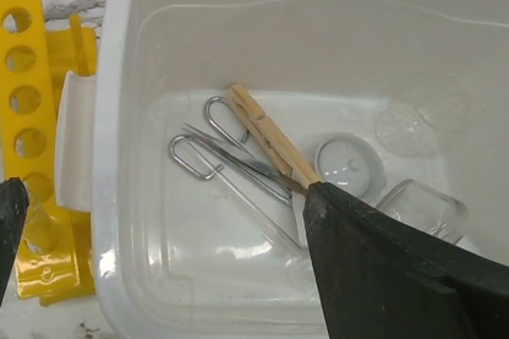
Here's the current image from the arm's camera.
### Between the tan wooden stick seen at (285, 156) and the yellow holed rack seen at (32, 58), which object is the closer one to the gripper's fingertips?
yellow holed rack

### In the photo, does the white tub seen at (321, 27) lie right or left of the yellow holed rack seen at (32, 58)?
right

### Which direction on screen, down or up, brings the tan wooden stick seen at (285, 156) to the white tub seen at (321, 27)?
up

